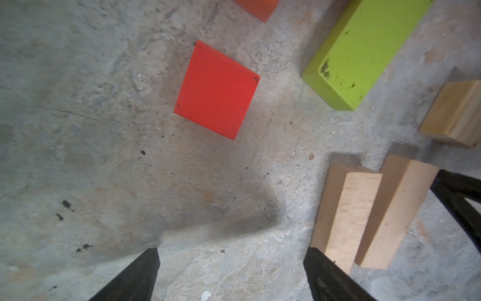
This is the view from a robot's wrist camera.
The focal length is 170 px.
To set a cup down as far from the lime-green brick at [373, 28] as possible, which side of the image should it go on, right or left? Left
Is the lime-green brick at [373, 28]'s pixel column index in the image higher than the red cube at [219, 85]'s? Yes
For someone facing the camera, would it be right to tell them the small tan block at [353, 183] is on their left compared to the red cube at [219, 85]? Yes
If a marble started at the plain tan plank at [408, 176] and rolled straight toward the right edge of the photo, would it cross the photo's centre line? No
